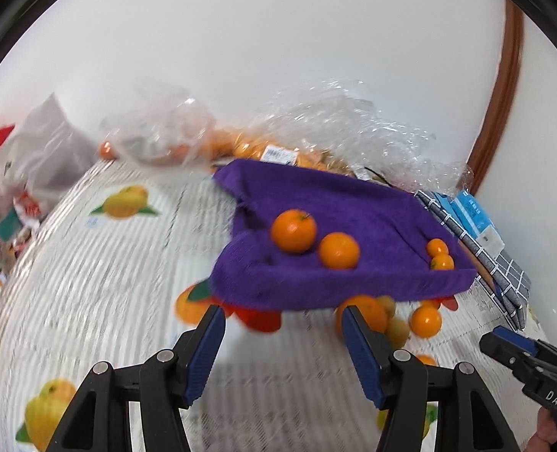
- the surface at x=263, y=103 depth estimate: 429mm
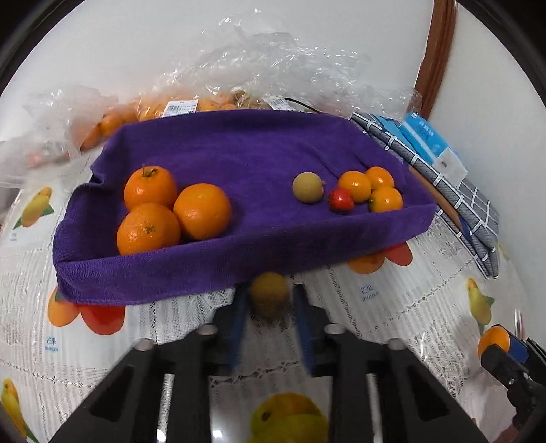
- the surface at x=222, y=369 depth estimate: 65mm
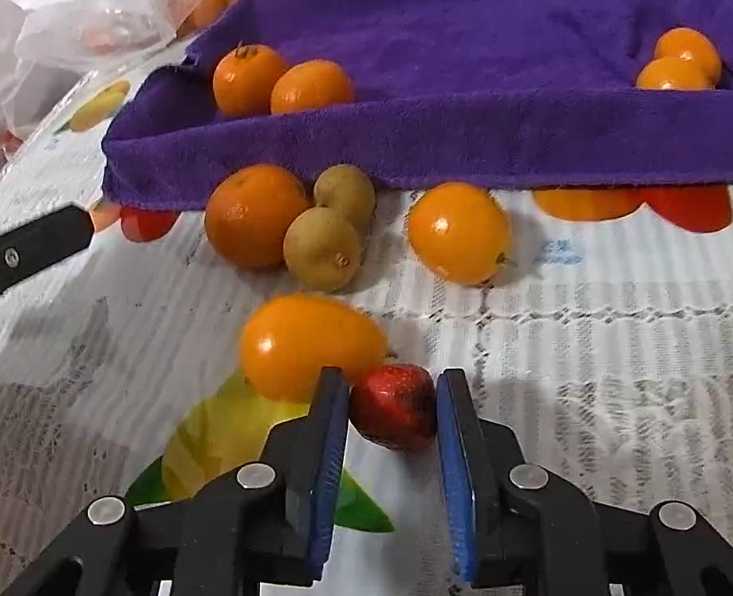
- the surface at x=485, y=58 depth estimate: 237mm
